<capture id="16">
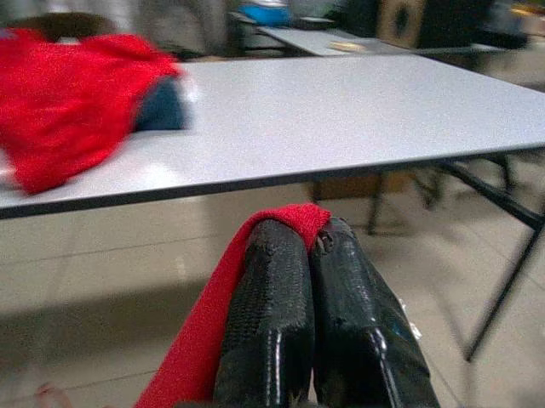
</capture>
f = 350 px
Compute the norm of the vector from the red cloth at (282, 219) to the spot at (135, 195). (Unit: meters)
0.357 meters
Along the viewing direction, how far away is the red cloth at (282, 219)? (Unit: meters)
0.083 meters
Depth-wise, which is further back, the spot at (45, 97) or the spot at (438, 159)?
The spot at (438, 159)
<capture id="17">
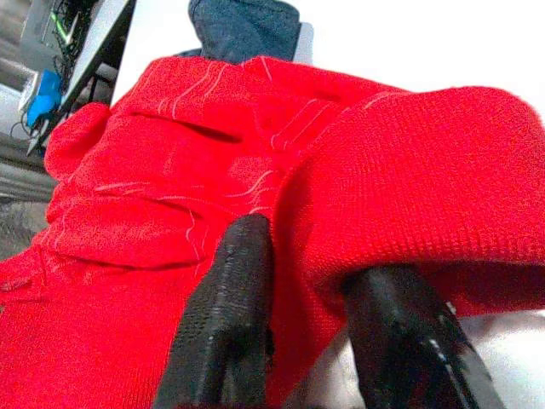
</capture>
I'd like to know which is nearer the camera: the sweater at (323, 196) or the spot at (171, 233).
The sweater at (323, 196)
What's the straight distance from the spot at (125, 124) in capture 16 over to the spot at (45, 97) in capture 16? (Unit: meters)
0.096 meters
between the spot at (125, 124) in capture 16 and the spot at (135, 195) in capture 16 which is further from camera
The spot at (125, 124) in capture 16
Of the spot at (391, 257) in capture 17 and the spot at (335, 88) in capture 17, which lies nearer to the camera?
The spot at (391, 257) in capture 17
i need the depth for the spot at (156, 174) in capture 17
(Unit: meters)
0.148 meters
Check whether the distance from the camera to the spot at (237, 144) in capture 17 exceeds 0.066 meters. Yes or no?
Yes
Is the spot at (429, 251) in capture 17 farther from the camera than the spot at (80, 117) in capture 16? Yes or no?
No
